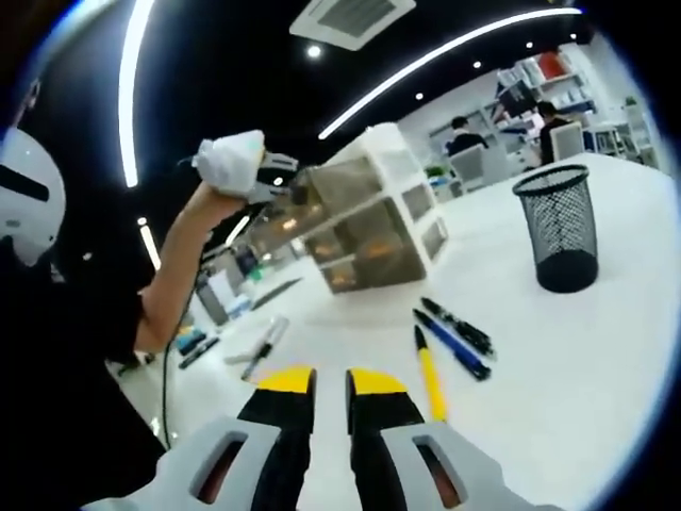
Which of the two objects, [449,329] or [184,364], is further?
[184,364]

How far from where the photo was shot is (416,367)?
0.171m

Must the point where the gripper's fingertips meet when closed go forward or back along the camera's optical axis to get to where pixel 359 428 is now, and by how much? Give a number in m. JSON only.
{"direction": "back", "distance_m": 0.068}

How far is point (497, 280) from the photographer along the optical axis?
0.694 feet

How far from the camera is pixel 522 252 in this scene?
22.1 centimetres

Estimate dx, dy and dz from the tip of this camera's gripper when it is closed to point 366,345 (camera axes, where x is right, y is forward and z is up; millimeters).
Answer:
(26, 119, -39)

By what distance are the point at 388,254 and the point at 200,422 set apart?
14.74 inches

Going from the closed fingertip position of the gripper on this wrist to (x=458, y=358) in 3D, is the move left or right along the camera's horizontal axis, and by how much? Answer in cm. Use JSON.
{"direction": "right", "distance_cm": 8.9}

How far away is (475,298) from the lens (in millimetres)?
211

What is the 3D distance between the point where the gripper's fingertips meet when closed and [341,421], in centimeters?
7.6

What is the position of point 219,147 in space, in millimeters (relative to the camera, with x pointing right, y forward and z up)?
(-121, 195, 124)

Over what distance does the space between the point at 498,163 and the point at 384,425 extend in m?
1.544

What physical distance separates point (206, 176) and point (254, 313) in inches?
25.07

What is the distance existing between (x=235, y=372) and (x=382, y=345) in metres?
0.270

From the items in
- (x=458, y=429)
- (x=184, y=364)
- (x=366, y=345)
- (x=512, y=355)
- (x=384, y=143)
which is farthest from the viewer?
(x=184, y=364)

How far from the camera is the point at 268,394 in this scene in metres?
0.079

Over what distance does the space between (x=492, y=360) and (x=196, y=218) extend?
356 millimetres

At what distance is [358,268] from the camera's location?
15.41 inches

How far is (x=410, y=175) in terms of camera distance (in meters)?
0.347

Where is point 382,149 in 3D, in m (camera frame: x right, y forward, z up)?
(0.075, 0.312, 0.177)

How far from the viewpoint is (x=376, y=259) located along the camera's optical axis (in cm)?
35.6

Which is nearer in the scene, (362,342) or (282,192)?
(362,342)

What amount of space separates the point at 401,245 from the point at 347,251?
4.15 inches

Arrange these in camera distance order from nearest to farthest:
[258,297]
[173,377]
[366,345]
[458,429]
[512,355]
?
[458,429], [512,355], [366,345], [173,377], [258,297]

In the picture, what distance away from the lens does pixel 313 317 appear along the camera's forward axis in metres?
0.424

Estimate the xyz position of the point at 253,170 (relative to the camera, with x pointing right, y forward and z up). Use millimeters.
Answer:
(-90, 227, 104)

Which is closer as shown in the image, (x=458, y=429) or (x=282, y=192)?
(x=458, y=429)
